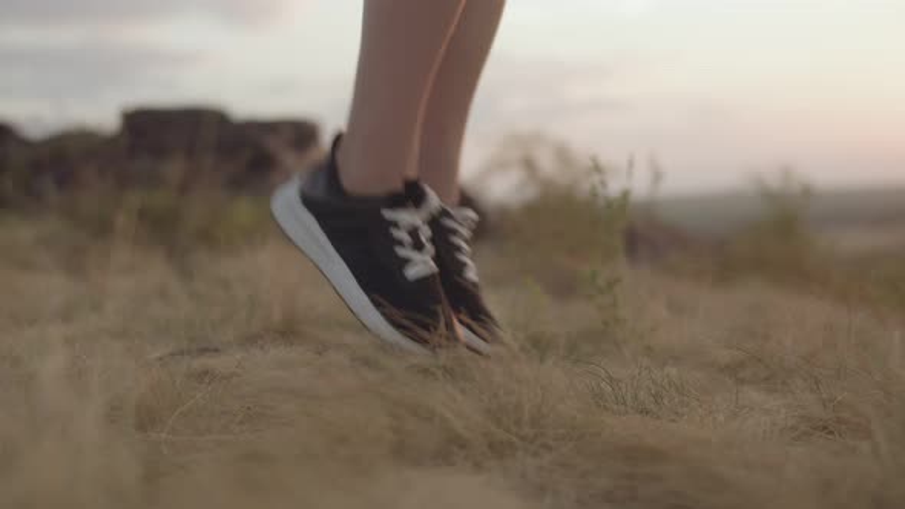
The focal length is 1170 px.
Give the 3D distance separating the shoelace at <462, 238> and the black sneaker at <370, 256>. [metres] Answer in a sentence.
Measured point to point, the shoelace at <462, 238> and the black sneaker at <370, 256> are 0.12m apart.
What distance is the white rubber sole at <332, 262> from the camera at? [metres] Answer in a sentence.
In this image, the depth of the white rubber sole at <332, 262> is roughly 1.22m.
